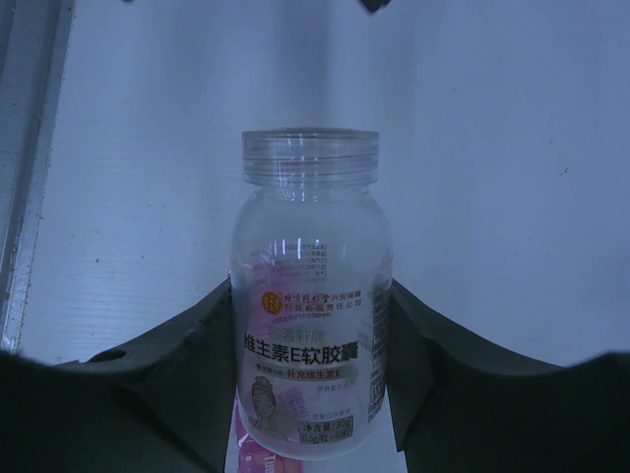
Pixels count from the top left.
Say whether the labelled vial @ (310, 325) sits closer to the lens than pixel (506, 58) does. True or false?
True.
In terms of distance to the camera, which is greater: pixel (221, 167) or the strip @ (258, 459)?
Pixel (221, 167).
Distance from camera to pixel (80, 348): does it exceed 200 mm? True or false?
True.
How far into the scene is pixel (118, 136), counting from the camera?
272 mm.
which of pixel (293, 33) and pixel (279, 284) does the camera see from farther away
Pixel (293, 33).
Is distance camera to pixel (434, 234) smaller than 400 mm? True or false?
True.
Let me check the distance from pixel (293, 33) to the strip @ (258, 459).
312 mm.
